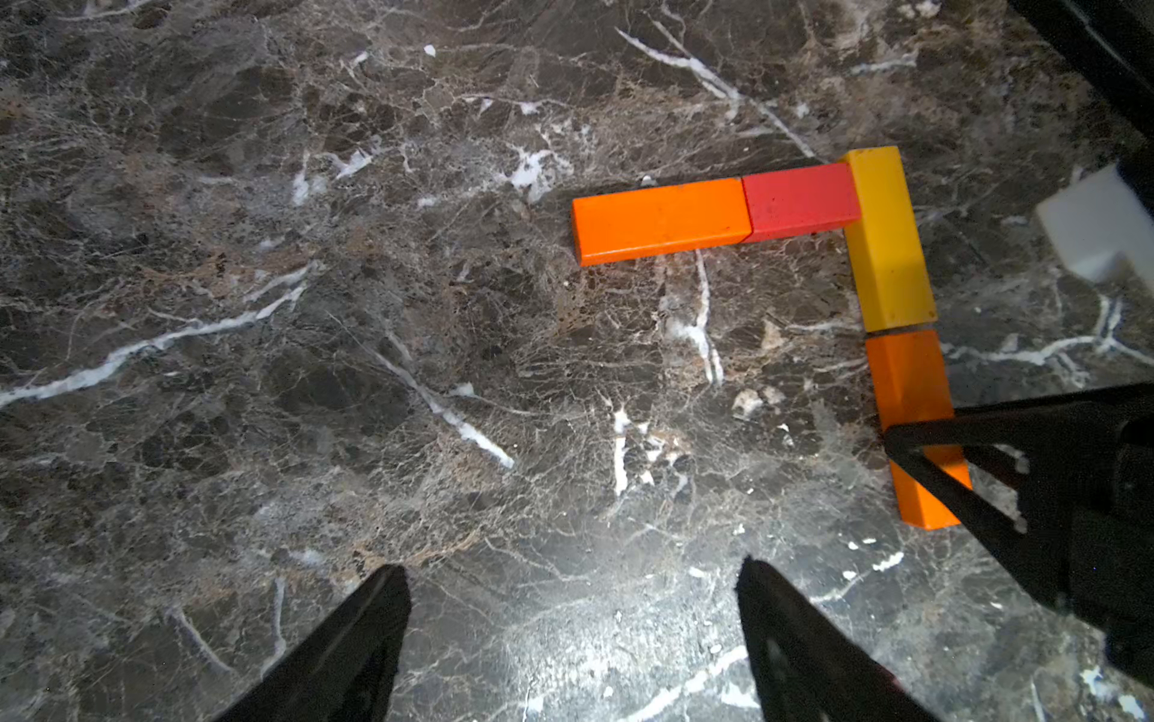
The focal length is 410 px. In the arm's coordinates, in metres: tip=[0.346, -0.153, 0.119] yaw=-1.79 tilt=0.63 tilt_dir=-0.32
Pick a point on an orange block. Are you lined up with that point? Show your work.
Orange block: at (635, 224)
Where the gripper would land if lowered vertically: (550, 498)
Offset right in the image ~ 0.041 m
Offset up in the image ~ 0.125 m
Image right, in the arm's axes = (cos(yaw), sin(yaw)) = (cos(-1.79), sin(-1.79)) = (-0.217, -0.976)
Image up, in the arm's axes = (-sin(yaw), cos(yaw)) = (0.976, -0.217)
Move = offset right * image right + offset up * image up = 0.041 * (-0.217, -0.976) + 0.125 * (0.976, -0.217) = (0.113, -0.067) m
Goal = tip + move = (0.346, -0.153) + (0.113, -0.067) = (0.459, -0.220) m
Distance to move = sqrt(0.113**2 + (-0.067)**2) = 0.131 m
Lined up (within 0.02 m)? 0.131 >= 0.02, so no
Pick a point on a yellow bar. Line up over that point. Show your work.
Yellow bar: at (887, 259)
Where the gripper would land if lowered vertically: (550, 498)
Offset right in the image ~ 0.174 m
Offset up in the image ~ 0.111 m
Image right, in the arm's axes = (cos(yaw), sin(yaw)) = (cos(-1.79), sin(-1.79)) = (-0.217, -0.976)
Image up, in the arm's axes = (-sin(yaw), cos(yaw)) = (0.976, -0.217)
Move = offset right * image right + offset up * image up = 0.174 * (-0.217, -0.976) + 0.111 * (0.976, -0.217) = (0.071, -0.194) m
Goal = tip + move = (0.346, -0.153) + (0.071, -0.194) = (0.417, -0.347) m
Distance to move = sqrt(0.071**2 + (-0.194)**2) = 0.207 m
Lined up to begin with (within 0.02 m)? 0.207 >= 0.02, so no
